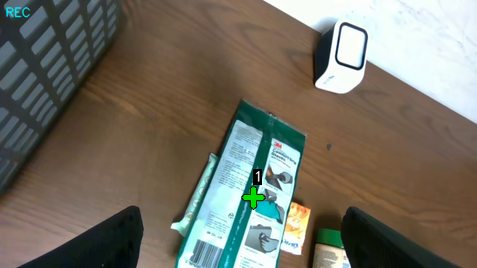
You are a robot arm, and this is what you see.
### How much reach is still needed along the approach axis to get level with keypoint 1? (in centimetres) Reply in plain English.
In the pointing direction, the distance still to close between the jaws and keypoint 1 is 21.1 cm.

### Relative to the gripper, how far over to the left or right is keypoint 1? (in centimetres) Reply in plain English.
Taken left-right from the claw, keypoint 1 is located 2.0 cm right.

